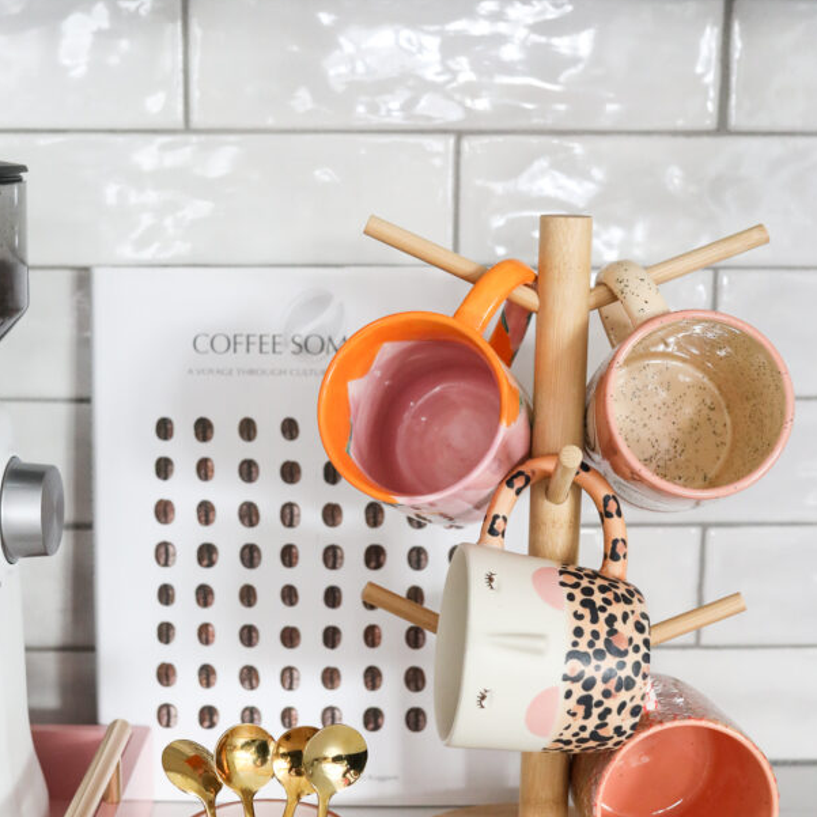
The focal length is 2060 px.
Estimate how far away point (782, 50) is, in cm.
102.7
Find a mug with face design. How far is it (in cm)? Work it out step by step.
Position in the image: (540, 636)
Endpoints: (529, 748), (555, 458)
Apparent size = sqrt((555 - 529)^2 + (748 - 458)^2) = 291 px
True size: about 12.0 cm
Distance = focal length * true size / apparent size = 2060 * 12.0 / 291 = 84.9 cm
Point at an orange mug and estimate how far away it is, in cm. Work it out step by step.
Position in the image: (430, 405)
Endpoints: (385, 503), (499, 264)
Apparent size = sqrt((499 - 385)^2 + (503 - 264)^2) = 265 px
True size: about 11.8 cm
Distance = focal length * true size / apparent size = 2060 * 11.8 / 265 = 91.7 cm
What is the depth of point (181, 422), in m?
1.038
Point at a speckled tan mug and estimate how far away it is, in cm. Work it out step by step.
Position in the image: (683, 398)
Endpoints: (619, 263), (727, 492)
Apparent size = sqrt((727 - 619)^2 + (492 - 263)^2) = 253 px
True size: about 11.3 cm
Distance = focal length * true size / apparent size = 2060 * 11.3 / 253 = 92.0 cm
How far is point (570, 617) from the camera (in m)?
0.845
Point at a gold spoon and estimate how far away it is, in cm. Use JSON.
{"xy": [245, 775], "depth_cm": 87.1}
